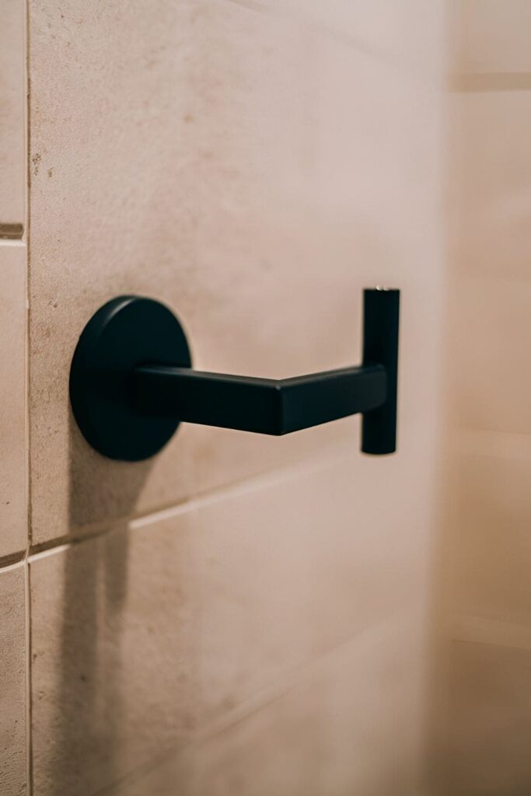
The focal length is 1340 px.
Query: If I'm looking through this camera, how far away is the circular escutcheon plate at (114, 369), in cm? Return JSON.
Result: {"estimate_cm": 39.6}
Query: If I'm looking through this camera, how far away is the vertical black post at (387, 357), in cm? Return JSON.
Result: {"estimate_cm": 43.0}
Query: If I'm looking through this camera, how far away is the black metal hardware at (170, 391), in cm? Return JSON.
Result: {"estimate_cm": 38.9}
Query: Check whether the width of the circular escutcheon plate at (114, 369) is under 3 centimetres. Return JSON.
Result: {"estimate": false}
Query: the vertical black post at (387, 357) how wide
Use cm. Return JSON.
Result: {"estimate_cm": 1.1}
Query: Can u tell how long the vertical black post at (387, 357) is
Use cm. Return JSON.
Result: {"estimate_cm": 5.3}
